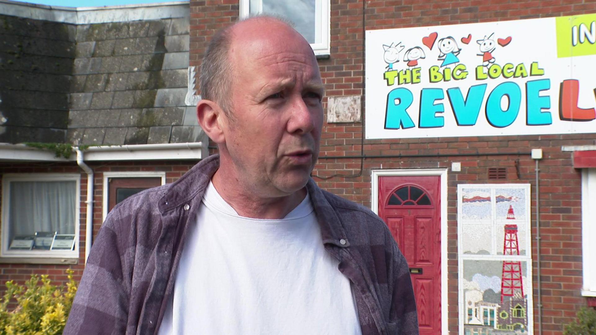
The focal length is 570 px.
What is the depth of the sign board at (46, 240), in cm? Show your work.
Edge pixels: (34, 248), (57, 232)
True size ≈ 42.2 cm
Size in the image = sqrt((57 - 34)^2 + (248 - 232)^2) = 28 px
Distance from the camera = focal length * true size / size in the image = 570 * 42.2 / 28 = 859.1 cm
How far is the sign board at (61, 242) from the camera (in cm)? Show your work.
Edge pixels: (51, 241), (75, 242)
True size ≈ 34.5 cm
Size in the image = sqrt((75 - 51)^2 + (242 - 241)^2) = 24 px
Distance from the camera = focal length * true size / size in the image = 570 * 34.5 / 24 = 819.4 cm
